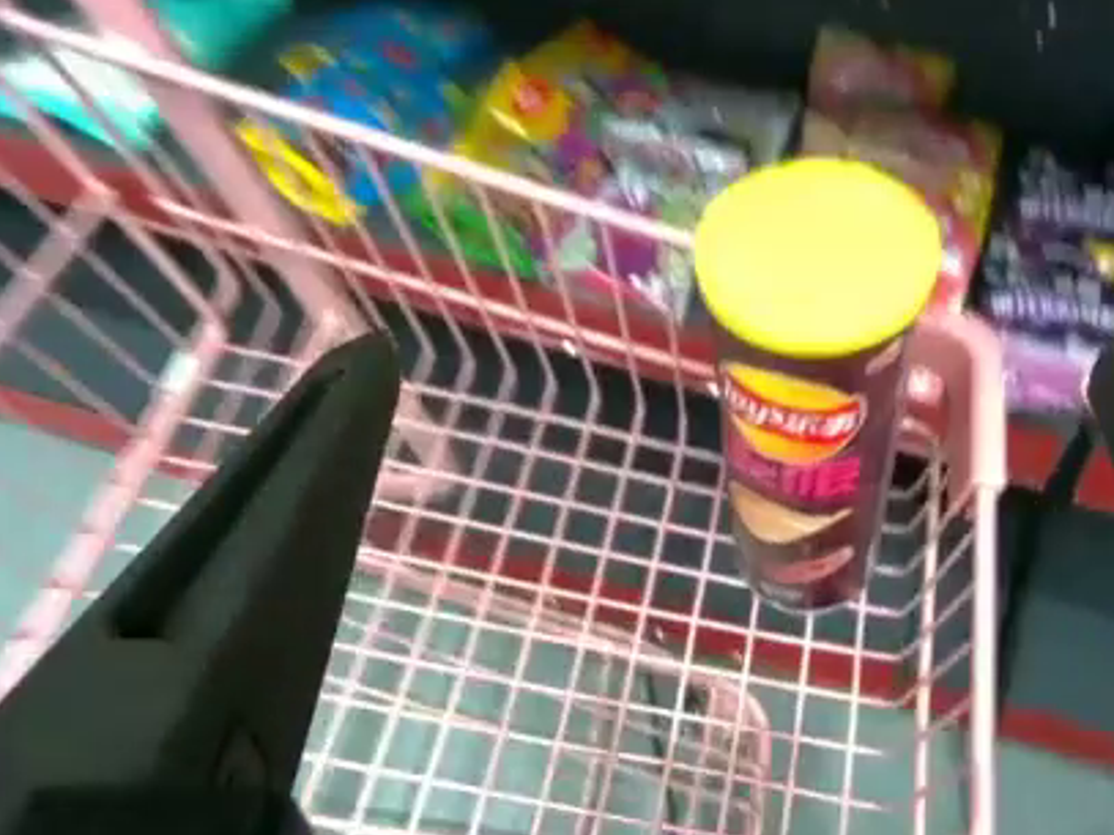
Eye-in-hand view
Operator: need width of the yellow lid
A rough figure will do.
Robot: 73 millimetres
